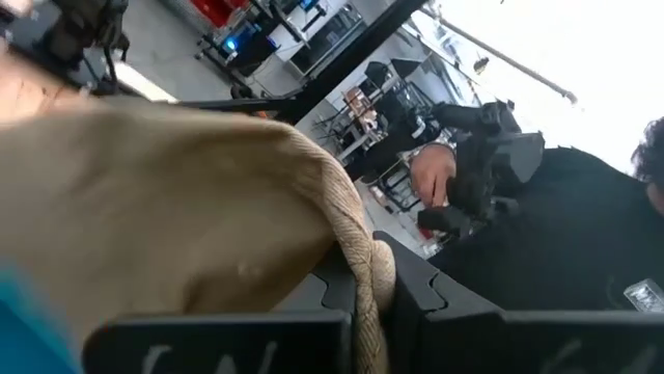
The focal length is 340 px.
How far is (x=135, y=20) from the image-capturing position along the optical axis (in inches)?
120.21

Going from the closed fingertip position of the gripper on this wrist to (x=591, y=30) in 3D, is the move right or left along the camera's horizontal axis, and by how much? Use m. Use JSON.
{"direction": "right", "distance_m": 2.371}

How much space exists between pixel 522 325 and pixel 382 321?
0.050m

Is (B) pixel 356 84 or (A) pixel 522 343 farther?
(B) pixel 356 84

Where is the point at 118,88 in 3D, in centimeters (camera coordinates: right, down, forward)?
(-40.7, -19.1, 62.7)

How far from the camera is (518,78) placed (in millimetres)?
3985

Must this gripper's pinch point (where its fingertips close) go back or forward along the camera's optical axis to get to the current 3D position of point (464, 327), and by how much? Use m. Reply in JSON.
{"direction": "back", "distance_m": 0.063}

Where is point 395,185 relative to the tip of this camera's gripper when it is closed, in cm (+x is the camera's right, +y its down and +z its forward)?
(100.5, -9.9, 549.8)

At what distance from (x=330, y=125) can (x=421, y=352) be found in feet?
19.502

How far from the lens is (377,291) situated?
0.268 feet

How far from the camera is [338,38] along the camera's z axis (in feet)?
16.073

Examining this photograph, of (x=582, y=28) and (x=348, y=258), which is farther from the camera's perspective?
(x=582, y=28)

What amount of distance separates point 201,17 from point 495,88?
3.814m

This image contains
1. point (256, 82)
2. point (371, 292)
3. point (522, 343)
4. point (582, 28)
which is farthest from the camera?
point (256, 82)

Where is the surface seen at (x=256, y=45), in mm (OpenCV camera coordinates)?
(-920, -1707, 3941)

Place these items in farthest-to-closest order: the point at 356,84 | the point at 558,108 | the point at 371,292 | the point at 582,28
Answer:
1. the point at 356,84
2. the point at 558,108
3. the point at 582,28
4. the point at 371,292

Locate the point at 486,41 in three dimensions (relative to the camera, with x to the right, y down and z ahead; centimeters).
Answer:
(188.4, -185.6, 415.2)

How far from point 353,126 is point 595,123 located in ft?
11.019

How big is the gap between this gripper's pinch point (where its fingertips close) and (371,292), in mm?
29

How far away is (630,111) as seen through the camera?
10.123 ft

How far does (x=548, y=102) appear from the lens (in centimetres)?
376.1

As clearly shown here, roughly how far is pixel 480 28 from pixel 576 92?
1391 millimetres

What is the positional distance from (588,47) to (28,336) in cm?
419.1

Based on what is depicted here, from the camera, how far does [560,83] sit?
354.3 cm

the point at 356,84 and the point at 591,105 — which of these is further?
the point at 356,84

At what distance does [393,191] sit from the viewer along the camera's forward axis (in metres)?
5.615

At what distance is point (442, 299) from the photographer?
6.3cm
